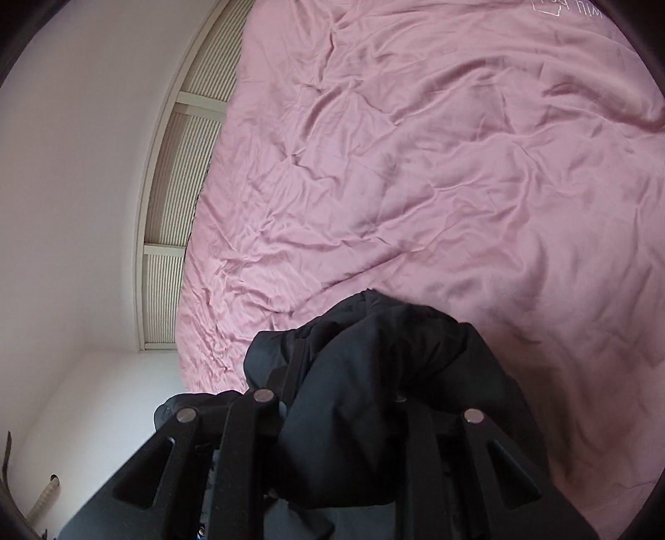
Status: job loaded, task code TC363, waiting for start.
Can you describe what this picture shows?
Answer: A gripper is at a bundle of black fabric on a wrinkled pink sheet, with a pale wall and a slatted cream panel off to the left.
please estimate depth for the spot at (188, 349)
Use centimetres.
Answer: ~100.7 cm
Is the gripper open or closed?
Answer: The gripper is open, with its fingers apart and dark fabric between them.
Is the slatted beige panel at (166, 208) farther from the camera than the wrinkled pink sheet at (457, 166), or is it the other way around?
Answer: the slatted beige panel
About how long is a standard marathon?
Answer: About 42.2 kilometres
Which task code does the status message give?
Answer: The task code is TC363.
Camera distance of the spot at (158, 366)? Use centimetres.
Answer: ~135.9 cm
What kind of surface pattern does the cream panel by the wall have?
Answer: It has rows of thin, parallel slats or ridges.
